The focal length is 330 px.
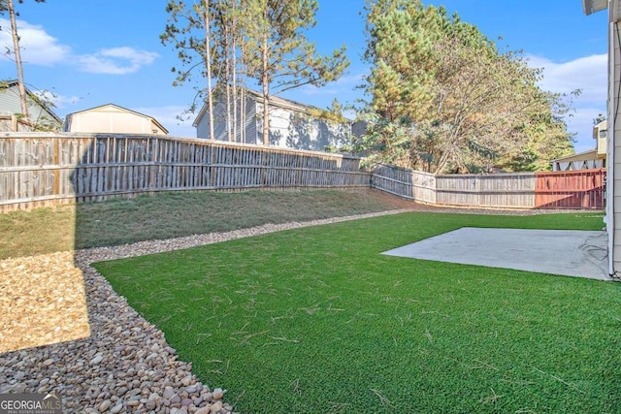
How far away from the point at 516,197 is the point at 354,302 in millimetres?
11860

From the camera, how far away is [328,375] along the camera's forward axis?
5.69 ft

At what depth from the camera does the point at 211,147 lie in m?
9.27

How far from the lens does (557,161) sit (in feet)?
58.0

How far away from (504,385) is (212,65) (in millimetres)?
15333

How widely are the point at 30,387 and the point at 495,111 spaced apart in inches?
640

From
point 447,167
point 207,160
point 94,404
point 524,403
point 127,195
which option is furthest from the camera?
point 447,167

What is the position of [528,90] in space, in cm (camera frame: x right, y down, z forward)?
(1010, -540, 1520)

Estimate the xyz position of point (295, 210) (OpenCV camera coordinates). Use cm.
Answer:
(-44, 11, 962)

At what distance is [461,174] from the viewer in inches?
586

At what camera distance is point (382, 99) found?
13.8 m

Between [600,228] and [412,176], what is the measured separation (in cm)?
872

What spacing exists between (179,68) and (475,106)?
12.7m

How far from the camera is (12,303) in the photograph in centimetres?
310

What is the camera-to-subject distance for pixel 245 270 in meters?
4.00

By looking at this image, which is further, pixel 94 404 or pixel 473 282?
pixel 473 282

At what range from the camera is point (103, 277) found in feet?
12.9

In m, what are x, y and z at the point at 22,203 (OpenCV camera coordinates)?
(-5.54, -0.07, 6.31)

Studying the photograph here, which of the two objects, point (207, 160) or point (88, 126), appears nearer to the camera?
point (207, 160)

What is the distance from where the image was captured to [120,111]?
17281 mm

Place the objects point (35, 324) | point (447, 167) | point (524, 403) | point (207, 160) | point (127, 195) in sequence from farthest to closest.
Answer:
point (447, 167) → point (207, 160) → point (127, 195) → point (35, 324) → point (524, 403)

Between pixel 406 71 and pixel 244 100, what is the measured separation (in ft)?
25.3

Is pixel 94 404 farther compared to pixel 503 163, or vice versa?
pixel 503 163
